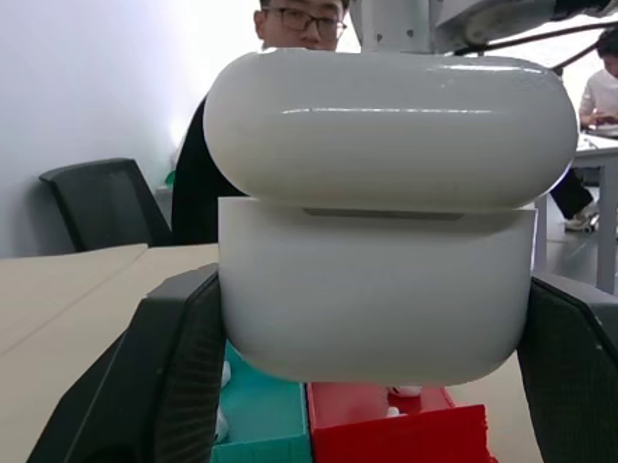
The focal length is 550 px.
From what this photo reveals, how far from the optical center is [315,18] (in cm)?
95.6

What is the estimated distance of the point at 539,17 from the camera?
0.327 meters

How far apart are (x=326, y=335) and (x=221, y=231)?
0.024m

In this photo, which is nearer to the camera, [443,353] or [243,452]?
[443,353]

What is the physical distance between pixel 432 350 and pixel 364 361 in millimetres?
11

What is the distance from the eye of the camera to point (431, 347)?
0.085 meters

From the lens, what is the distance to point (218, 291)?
0.092m

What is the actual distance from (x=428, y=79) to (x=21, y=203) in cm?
109.3

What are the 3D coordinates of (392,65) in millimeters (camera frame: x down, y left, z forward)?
(-23, -12, 77)

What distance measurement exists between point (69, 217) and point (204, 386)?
1.069 metres

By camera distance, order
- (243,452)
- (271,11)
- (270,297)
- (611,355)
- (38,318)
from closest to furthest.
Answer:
(611,355)
(270,297)
(243,452)
(38,318)
(271,11)

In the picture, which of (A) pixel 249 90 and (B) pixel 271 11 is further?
(B) pixel 271 11

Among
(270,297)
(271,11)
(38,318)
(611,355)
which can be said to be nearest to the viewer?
(611,355)

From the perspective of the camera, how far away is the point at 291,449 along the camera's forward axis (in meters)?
0.221

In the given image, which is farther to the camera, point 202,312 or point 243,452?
point 243,452

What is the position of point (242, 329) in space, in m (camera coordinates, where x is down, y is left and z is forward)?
(0.016, 0.011, 0.089)

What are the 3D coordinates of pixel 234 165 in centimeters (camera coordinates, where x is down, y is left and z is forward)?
(-0.9, 1.1, 7.9)

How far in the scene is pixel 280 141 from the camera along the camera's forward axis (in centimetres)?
7.6

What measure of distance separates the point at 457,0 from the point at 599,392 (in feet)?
0.995

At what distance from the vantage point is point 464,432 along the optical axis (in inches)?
9.14

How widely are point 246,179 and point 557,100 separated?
45 millimetres

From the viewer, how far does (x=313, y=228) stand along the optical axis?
84 mm

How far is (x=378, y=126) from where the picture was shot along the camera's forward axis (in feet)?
0.244
